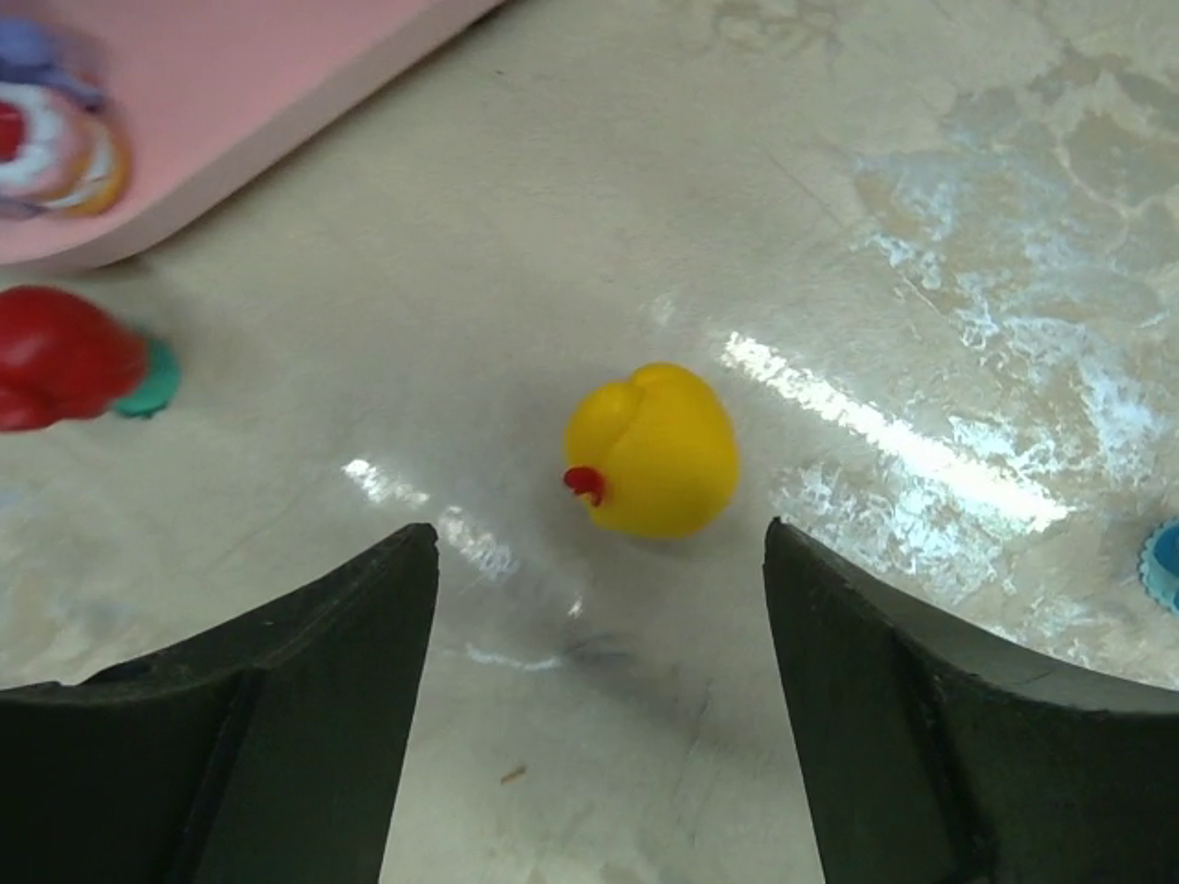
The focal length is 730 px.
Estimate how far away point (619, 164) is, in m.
0.194
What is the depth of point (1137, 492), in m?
0.181
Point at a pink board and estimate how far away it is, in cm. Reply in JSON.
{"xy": [218, 83], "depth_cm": 17.5}
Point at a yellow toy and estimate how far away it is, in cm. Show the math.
Location: (653, 459)
Edge pixels: (577, 494), (729, 419)
Size in pixels = √((729 - 577)² + (494 - 419)²) = 169 px
Real size ≈ 3.5 cm
Depth = focal length × real size / size in pixels = 730 × 3.5 / 169 = 15.1 cm
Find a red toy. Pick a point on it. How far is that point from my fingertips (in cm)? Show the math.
Where the fingertips would meet: at (597, 540), depth ≈ 14.9 cm
Red toy: at (70, 360), depth ≈ 16.7 cm
Ahead = object depth - fingertip depth = 16.7 - 14.9 = 1.8 cm
Right of the fingertips ≈ -12.3 cm
Down from the fingertips ≈ -4.0 cm
Total distance = √(ahead² + right² + down²) = √(1.8² + (-12.3)² + (-4.0)²) = 13.1 cm
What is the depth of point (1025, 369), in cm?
18.4
